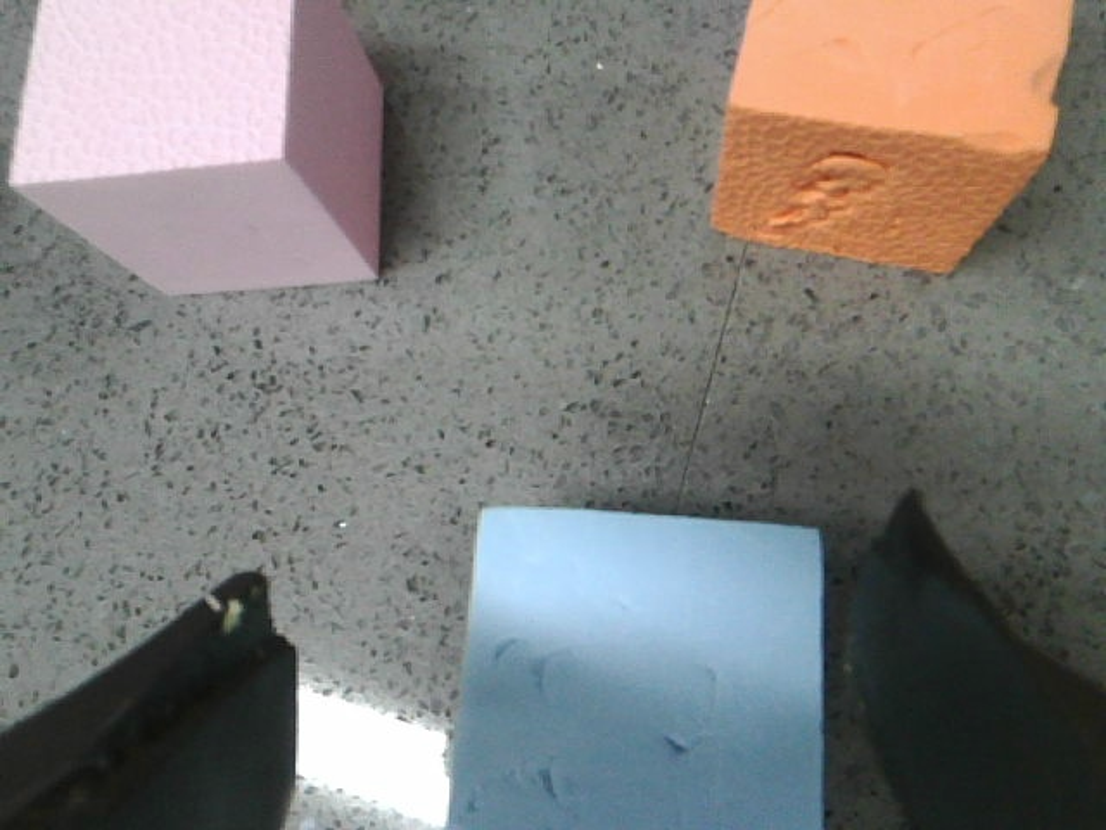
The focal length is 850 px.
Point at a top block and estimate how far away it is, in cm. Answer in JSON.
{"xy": [889, 125], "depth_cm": 16.3}
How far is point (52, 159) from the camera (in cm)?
18.0
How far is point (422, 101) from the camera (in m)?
0.247
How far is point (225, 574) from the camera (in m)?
0.215
